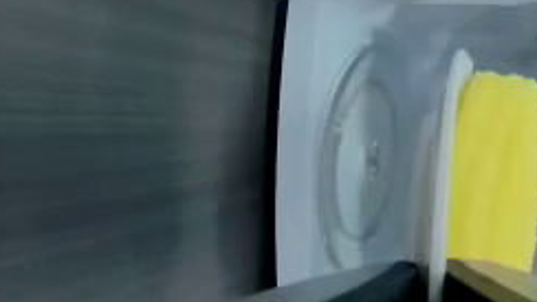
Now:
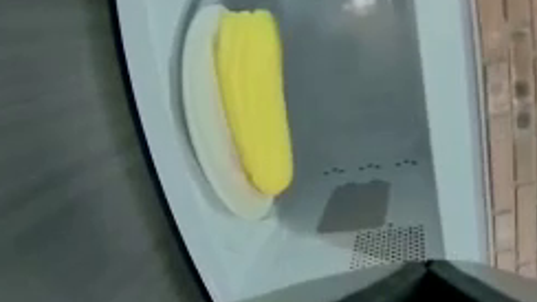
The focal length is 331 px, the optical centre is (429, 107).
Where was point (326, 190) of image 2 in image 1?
hidden
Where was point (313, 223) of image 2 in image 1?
hidden
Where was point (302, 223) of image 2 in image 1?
hidden
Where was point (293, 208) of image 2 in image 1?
hidden
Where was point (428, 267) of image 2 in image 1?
on the gripper
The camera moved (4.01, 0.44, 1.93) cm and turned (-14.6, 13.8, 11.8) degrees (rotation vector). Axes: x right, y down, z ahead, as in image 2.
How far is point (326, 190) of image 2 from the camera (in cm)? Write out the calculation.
Same point in image 1: hidden, so can't triangulate
Depth ≈ 38.9 cm
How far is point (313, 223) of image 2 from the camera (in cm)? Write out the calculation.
Same point in image 1: hidden, so can't triangulate
Depth ≈ 32.1 cm
